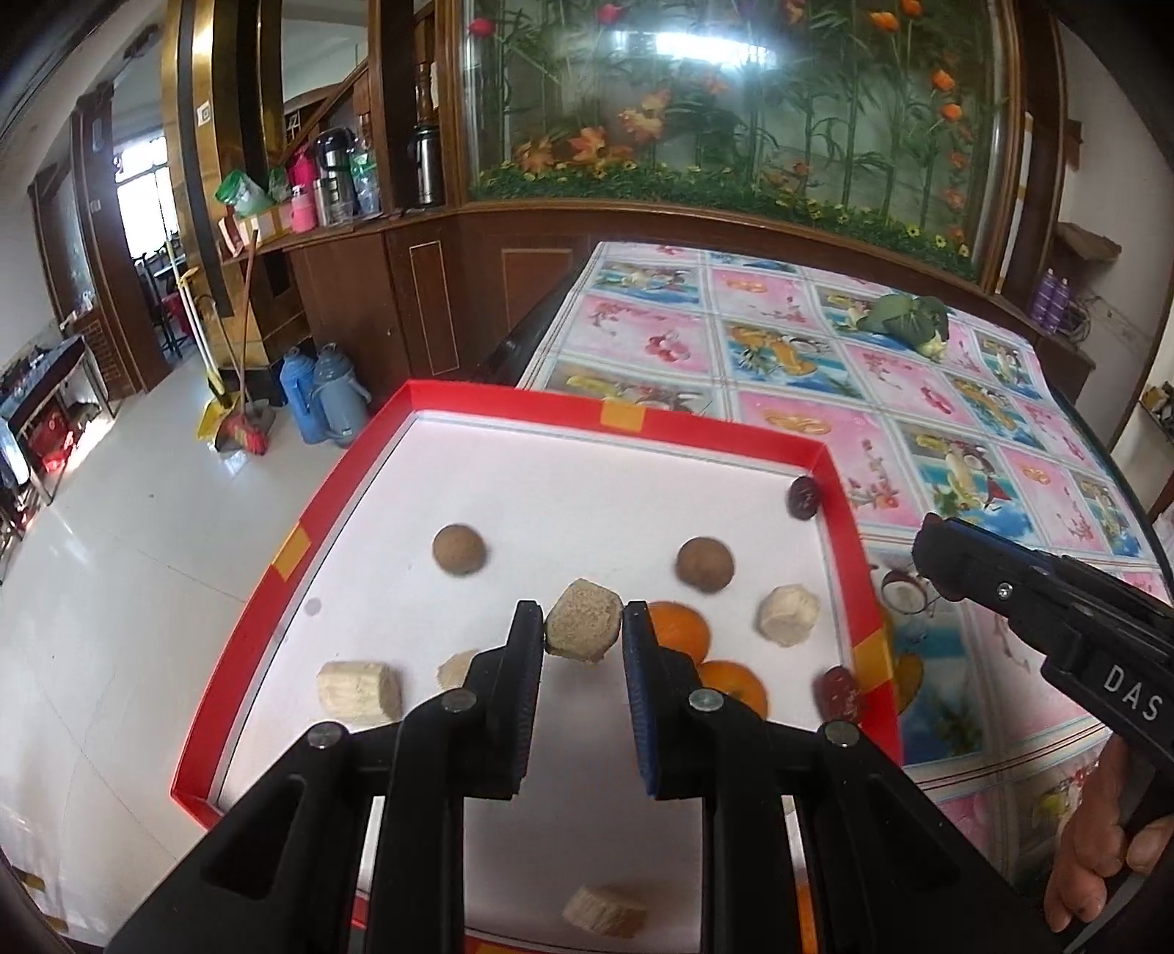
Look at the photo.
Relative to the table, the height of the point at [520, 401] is 3 cm.
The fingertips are 6 cm off the table.
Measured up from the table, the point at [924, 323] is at 4 cm.
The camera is 18 cm above the table.
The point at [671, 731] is 10 cm above the table.
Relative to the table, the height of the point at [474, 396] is 3 cm.
